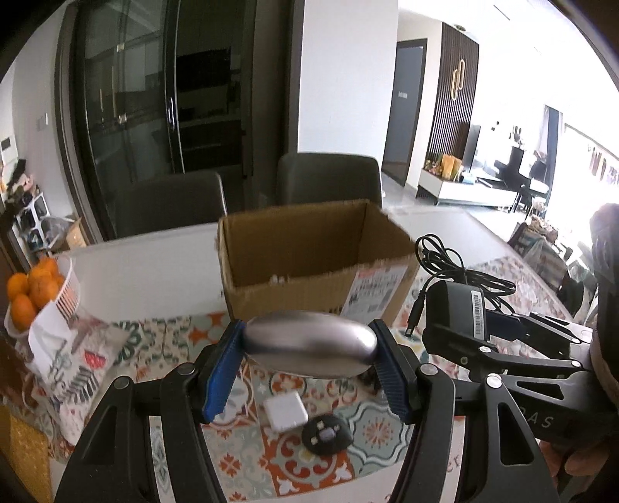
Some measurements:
### Could you check which is nearer to the camera, pixel (439, 113) or the counter at (155, 263)?
The counter at (155, 263)

### Could you check which is nearer to the camera, the open cardboard box at (310, 255) or the round black plug at (327, 434)?
The round black plug

### Could you check which is nearer to the camera, pixel (283, 258) or the white charger at (285, 410)?
The white charger at (285, 410)

### Could you check which is nearer to the camera, pixel (218, 117) or pixel (265, 408)?
Pixel (265, 408)

### Could you check which is nearer to the camera, pixel (233, 435) or pixel (401, 185)?
Pixel (233, 435)

